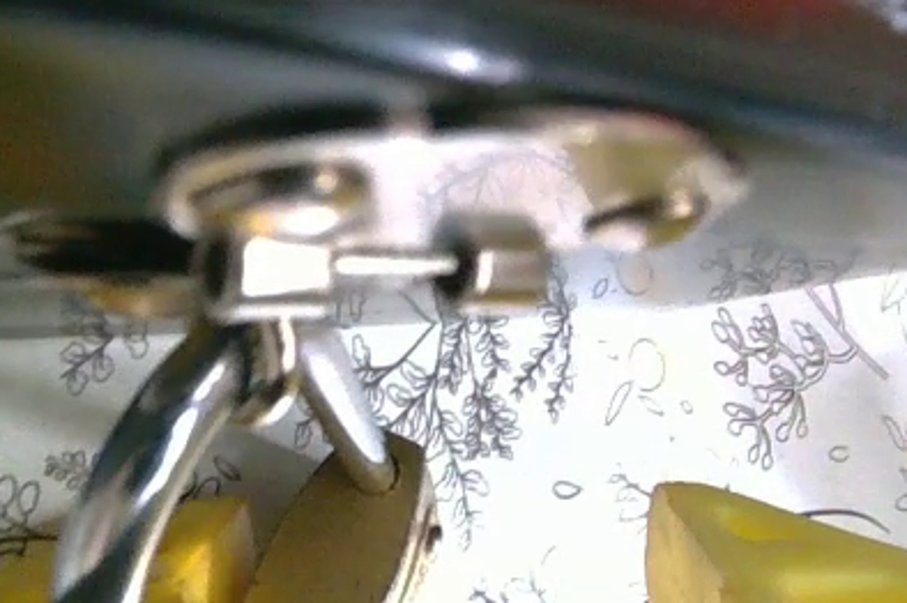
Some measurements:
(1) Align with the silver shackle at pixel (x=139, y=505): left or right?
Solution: left
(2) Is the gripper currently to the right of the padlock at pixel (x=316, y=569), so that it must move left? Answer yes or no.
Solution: yes
